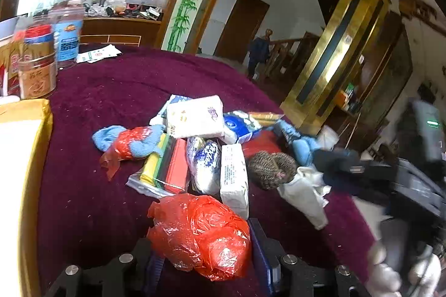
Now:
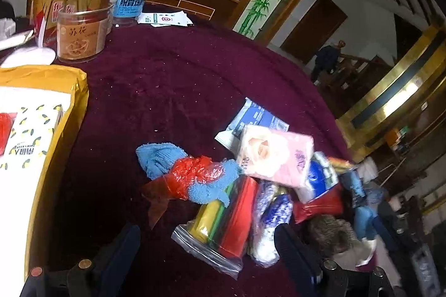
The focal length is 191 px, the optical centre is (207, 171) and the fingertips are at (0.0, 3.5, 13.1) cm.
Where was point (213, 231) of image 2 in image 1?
[156, 173]
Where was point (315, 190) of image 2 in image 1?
[237, 133]
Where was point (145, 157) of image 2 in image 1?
[99, 139]
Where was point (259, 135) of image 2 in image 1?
[178, 108]
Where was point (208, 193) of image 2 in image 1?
[145, 148]
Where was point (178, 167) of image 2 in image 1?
[121, 136]
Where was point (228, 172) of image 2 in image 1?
[155, 130]
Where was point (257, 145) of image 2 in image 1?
[179, 115]
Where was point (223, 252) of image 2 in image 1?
[169, 187]
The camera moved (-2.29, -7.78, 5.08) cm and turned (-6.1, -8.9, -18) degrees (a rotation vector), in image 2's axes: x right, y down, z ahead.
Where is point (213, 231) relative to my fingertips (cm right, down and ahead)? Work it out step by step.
Same point in image 1: (156, 173)
Lens distortion: small
Without the rotation = (156, 173) rotated by (6.1, 8.9, 18) degrees = (191, 142)
Shift in y = 142 - 231 = -89 px
Pixels from centre = 142 - 171 = -29 px
Depth = (focal length · move down - pixels from centre · move ahead) / shift = (191 · (-7.78) - (-29) · 5.08) / (-89) = (-1485.98 - (-147.32)) / (-89) = -1338.66 / (-89) = 15.0 cm
Right of the camera = (x - centre x) · depth / focal length = (213 - 207) · 15.0 / 191 = 0.5 cm
Down from the camera = (y - centre y) · depth / focal length = (231 - 171) · 15.0 / 191 = 4.7 cm
Offset = (right, down, depth) - fingertips = (0.5, 4.7, 15.0) - (0.0, 3.5, 13.1) = (0.5, 1.2, 1.9) cm
Between the fingers? no
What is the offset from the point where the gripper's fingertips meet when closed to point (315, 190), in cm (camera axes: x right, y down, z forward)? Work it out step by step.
Same point in image 1: (237, 133)
Lens distortion: noticeable, but triangulation still works here
Without the rotation = (237, 133) rotated by (6.1, 8.9, 18) degrees = (284, 126)
Shift in y = 126 - 190 = -64 px
Pixels from centre = 126 - 171 = -45 px
Depth = (focal length · move down - pixels from centre · move ahead) / shift = (191 · (-7.78) - (-45) · 5.08) / (-64) = (-1485.98 - (-228.6)) / (-64) = -1257.38 / (-64) = 19.6 cm
Right of the camera ≈ 12.6 cm
Down from the camera ≈ 2.2 cm
Offset = (right, down, depth) - fingertips = (12.6, 2.2, 19.6) - (0.0, 3.5, 13.1) = (12.6, -1.3, 6.5) cm
Between the fingers? no
